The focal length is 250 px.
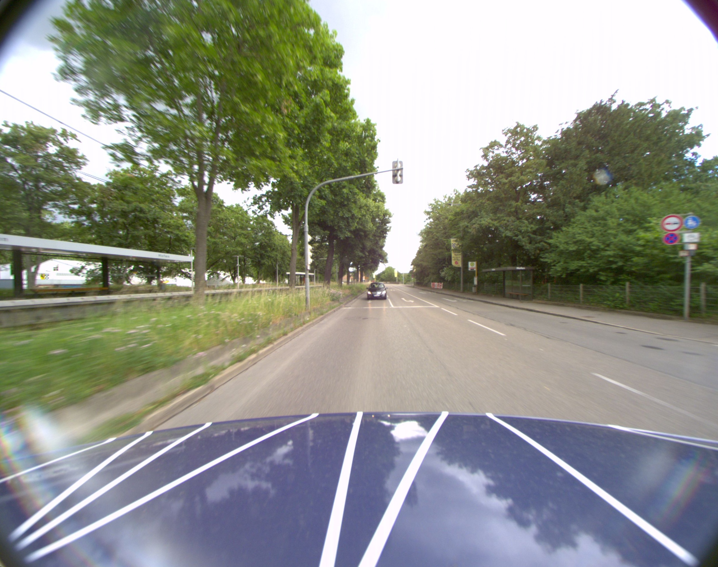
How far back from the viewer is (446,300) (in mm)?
21292

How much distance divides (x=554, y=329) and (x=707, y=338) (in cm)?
343

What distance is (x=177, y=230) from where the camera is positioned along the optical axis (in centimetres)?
2331

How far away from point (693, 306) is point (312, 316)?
519 inches

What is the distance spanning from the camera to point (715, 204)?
11536 millimetres

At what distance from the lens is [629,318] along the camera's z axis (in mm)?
9975

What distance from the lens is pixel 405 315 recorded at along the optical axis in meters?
12.1

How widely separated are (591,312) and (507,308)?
4.06m

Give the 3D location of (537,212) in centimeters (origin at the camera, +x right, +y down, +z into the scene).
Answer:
(1142, -475, 1623)

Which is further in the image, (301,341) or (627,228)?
(627,228)

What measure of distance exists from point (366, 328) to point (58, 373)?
7296 mm

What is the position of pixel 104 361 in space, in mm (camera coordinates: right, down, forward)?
(-3189, 929, 3138)

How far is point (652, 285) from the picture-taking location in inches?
415

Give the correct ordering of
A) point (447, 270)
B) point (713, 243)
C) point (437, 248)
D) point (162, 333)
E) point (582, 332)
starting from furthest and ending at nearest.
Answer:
point (437, 248) > point (447, 270) > point (713, 243) > point (582, 332) > point (162, 333)

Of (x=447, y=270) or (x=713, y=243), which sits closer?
(x=713, y=243)

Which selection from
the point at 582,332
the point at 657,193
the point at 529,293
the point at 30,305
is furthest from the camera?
the point at 529,293

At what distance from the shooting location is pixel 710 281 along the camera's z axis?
8335 millimetres

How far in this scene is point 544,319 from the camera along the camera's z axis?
1108cm

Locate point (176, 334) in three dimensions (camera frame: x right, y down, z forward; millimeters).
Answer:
(-3555, 939, 4874)

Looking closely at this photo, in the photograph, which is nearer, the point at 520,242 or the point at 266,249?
the point at 520,242

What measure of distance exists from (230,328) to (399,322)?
642 cm

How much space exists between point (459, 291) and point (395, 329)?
86.8 feet

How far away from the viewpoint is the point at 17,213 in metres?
14.0
